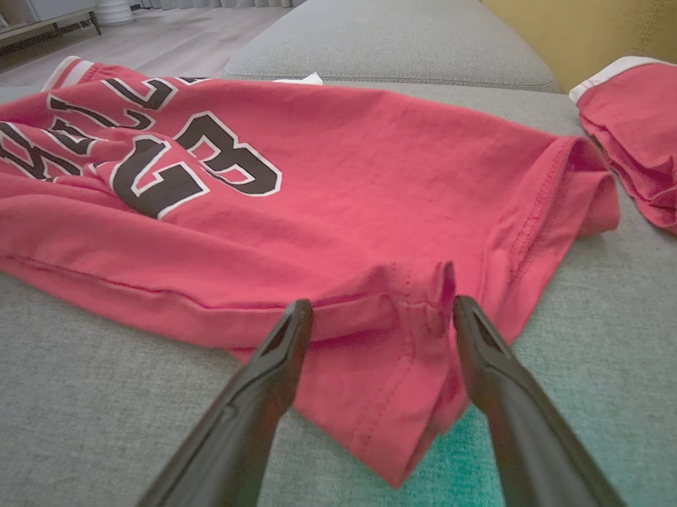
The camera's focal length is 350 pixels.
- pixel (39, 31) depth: 240cm
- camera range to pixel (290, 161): 20cm
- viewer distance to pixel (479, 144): 17cm
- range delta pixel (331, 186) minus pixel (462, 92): -14cm
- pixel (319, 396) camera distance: 11cm
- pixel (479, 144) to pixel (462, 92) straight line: 19cm
